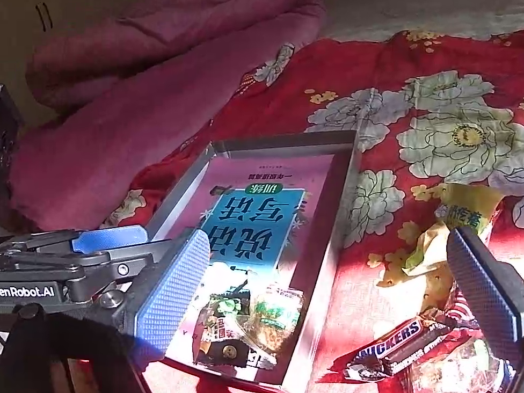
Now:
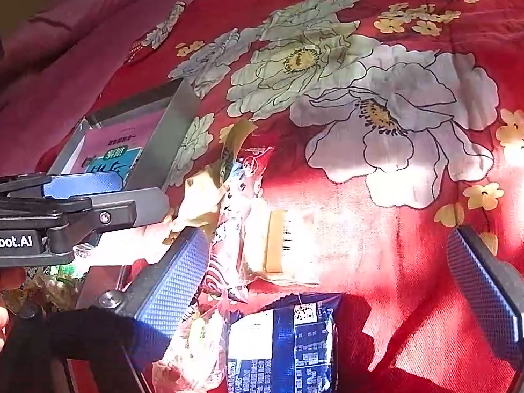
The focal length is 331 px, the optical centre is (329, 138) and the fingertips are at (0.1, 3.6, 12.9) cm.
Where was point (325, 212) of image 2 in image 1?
out of view
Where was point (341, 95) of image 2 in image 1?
out of view
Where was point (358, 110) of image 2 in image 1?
out of view
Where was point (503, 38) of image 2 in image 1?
out of view
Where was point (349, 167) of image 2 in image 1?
out of view
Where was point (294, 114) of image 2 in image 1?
[493, 185]
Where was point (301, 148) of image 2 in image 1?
[508, 212]
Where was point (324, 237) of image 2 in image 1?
out of view
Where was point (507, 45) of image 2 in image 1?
out of view
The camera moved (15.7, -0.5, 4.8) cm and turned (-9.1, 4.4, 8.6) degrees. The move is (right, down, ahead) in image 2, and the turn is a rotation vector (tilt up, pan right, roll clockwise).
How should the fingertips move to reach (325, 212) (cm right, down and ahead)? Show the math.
Match in image 1: out of view, so can't triangulate
Estimated depth ≈ 18.8 cm
Right of the camera = (x − centre x) × depth ÷ focal length = (325 − 329) × 18.8 ÷ 331 = -0.2 cm
Down from the camera = (y − centre y) × depth ÷ focal length = (212 − 138) × 18.8 ÷ 331 = 4.2 cm
From the fingertips = (right, down, depth) − fingertips = (-0.2, 4.2, 18.8) − (0.1, 3.6, 12.9) = (-0.3, 0.6, 5.9) cm
If I closed now, would that point be between the fingertips? no
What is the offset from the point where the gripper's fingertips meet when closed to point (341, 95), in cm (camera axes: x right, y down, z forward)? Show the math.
Match in image 1: out of view, so can't triangulate
Estimated depth ≈ 23.5 cm
Right of the camera = (x − centre x) × depth ÷ focal length = (341 − 329) × 23.5 ÷ 331 = 0.9 cm
Down from the camera = (y − centre y) × depth ÷ focal length = (95 − 138) × 23.5 ÷ 331 = -3.1 cm
From the fingertips = (right, down, depth) − fingertips = (0.9, -3.1, 23.5) − (0.1, 3.6, 12.9) = (0.8, -6.7, 10.6) cm
If I closed now, would that point be between the fingertips? no
